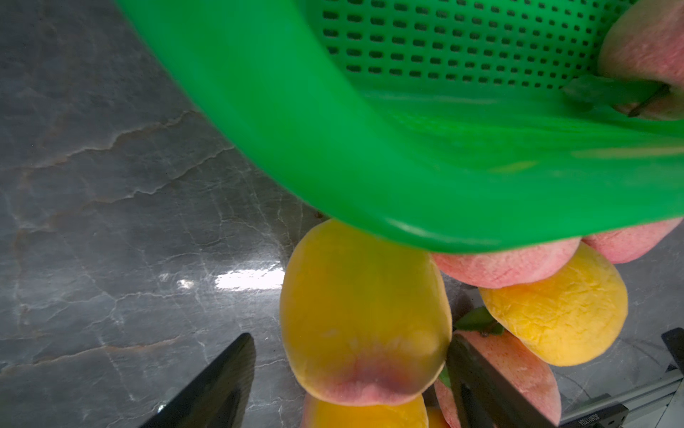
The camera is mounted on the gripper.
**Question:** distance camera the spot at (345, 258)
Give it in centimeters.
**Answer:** 9.0 centimeters

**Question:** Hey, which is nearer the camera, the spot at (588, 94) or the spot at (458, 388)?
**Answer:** the spot at (458, 388)

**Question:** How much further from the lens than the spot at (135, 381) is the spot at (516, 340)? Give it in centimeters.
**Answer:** 3.9 centimeters

